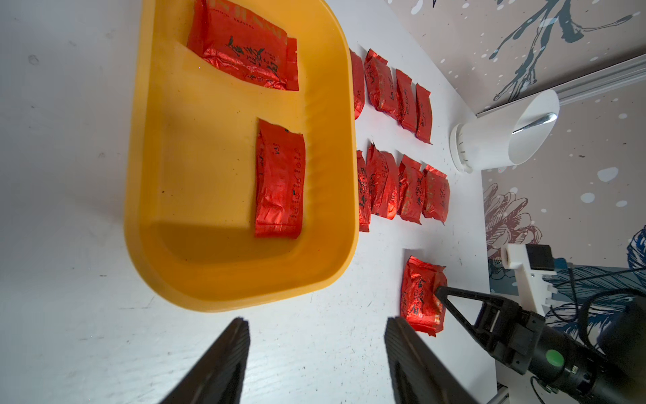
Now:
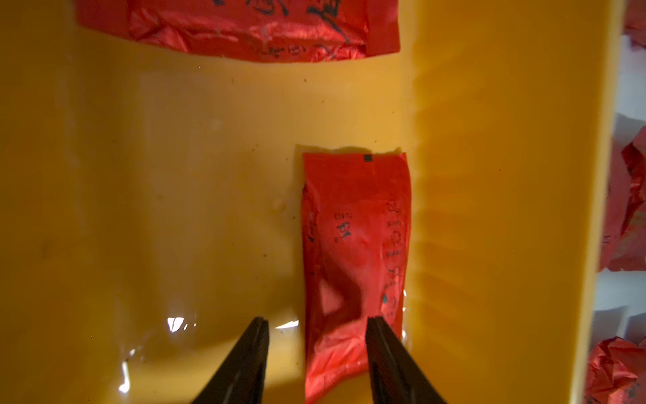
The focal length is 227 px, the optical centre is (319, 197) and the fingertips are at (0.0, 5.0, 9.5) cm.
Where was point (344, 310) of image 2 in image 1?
[275, 190]
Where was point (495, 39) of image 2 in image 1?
[329, 92]
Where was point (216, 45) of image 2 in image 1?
[229, 69]
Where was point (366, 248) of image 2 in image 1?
[286, 163]
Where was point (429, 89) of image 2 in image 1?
[310, 110]
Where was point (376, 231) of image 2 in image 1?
[290, 158]
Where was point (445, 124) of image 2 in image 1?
[316, 122]
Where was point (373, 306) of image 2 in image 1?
[289, 193]
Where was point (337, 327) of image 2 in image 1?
[272, 198]
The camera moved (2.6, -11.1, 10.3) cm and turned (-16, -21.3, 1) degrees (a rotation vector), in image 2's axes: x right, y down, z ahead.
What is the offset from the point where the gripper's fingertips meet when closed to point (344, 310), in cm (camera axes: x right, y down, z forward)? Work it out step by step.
Same point in image 1: (275, 190)
Lens distortion: small
Without the rotation = (275, 190) rotated by (16, 21.3, -1) degrees = (360, 124)
Parallax in y = 124 - 310 = -186 px
Pixels from centre = 124 - 197 = -73 px
Depth = (focal length * move down - pixels from centre * move ahead) / parallax = (227 * (-11.1) - (-73) * 10.3) / (-186) = (-2519.7 - (-751.9)) / (-186) = -1767.8 / (-186) = 9.5 cm
Right of the camera ~ 1.1 cm
Down from the camera ~ 4.4 cm
From the fingertips = (right, down, depth) - fingertips = (1.1, 4.4, 9.5) - (0.0, 5.0, 9.5) = (1.1, -0.6, 0.0) cm
Would the fingertips close on that exact spot? yes
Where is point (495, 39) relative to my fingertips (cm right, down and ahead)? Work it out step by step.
Same point in image 1: (329, 92)
Lens distortion: small
Without the rotation = (329, 92) rotated by (16, 21.3, -1) degrees = (429, -18)
Parallax in x = 429 - 495 = -66 px
Pixels from centre = 429 - 319 = 110 px
Depth = (focal length * move right - pixels from centre * move ahead) / parallax = (227 * 2.6 - 110 * 10.3) / (-66) = (590.2 - 1133) / (-66) = -542.8 / (-66) = 8.2 cm
Right of the camera ~ 6.4 cm
Down from the camera ~ -5.4 cm
From the fingertips = (right, down, depth) - fingertips = (6.4, -5.4, 8.2) - (0.0, 5.0, 9.5) = (6.4, -10.4, -1.3) cm
Would the fingertips close on that exact spot? no
